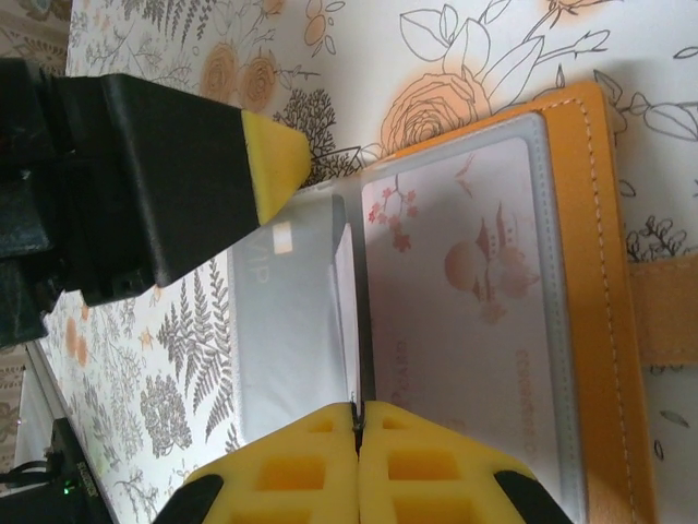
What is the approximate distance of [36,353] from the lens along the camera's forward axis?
531mm

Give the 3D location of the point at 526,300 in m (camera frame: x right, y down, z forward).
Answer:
(0.041, 0.009, 0.100)

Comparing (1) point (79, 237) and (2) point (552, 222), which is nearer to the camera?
(2) point (552, 222)

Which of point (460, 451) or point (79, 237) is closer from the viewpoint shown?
point (460, 451)

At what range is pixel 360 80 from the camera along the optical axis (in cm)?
15.6

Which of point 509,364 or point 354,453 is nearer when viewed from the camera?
point 354,453

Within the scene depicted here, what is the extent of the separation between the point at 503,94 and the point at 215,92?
6.63 inches

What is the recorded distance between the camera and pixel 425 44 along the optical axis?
0.136m

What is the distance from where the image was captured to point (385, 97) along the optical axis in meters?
0.147

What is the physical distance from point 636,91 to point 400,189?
0.061 metres

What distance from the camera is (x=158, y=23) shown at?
28.7 centimetres

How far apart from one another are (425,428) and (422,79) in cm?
10.8

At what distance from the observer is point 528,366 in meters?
0.100

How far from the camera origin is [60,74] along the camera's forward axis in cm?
51.4

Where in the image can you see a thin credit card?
(351, 328)

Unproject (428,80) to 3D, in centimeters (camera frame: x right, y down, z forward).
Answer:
(2.4, -5.8, 13.6)

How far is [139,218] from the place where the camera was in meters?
0.120

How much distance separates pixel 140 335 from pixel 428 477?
10.87 inches
